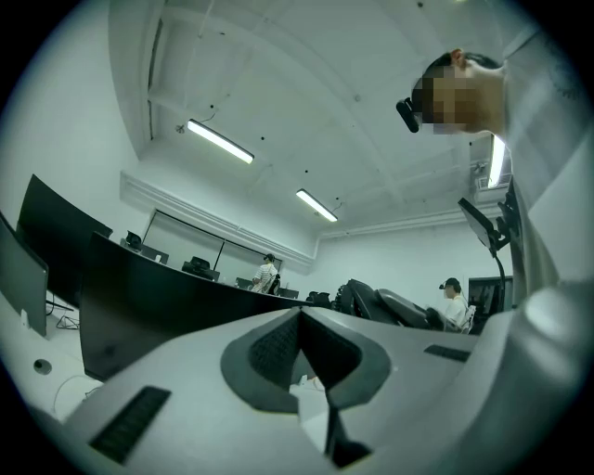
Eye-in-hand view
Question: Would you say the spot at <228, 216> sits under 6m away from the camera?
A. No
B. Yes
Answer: B

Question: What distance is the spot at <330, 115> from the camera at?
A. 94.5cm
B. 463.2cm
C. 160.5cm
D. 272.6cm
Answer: C

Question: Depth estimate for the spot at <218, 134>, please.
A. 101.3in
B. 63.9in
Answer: B

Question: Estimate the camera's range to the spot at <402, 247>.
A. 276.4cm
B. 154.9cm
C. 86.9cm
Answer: A

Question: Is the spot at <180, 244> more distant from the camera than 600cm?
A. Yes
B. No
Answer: B

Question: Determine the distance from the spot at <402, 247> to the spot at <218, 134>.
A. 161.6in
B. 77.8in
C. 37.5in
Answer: A

